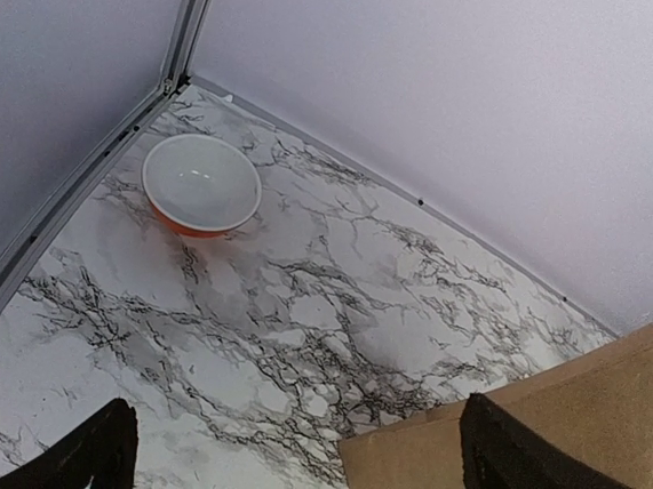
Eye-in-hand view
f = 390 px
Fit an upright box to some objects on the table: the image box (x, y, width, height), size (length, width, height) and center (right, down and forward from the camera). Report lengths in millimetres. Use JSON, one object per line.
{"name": "white and orange bowl", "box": [142, 134, 120, 104], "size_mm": [117, 109, 56], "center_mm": [-127, -48, 370]}

